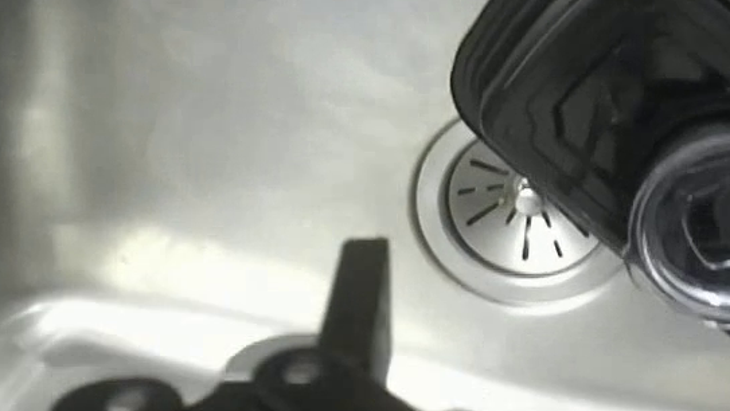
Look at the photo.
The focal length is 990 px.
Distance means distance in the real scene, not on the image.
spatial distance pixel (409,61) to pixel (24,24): 18.9 cm
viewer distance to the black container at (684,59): 37.3 cm
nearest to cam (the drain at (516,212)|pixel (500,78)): pixel (500,78)
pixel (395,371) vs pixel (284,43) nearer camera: pixel (284,43)
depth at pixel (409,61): 45.1 cm
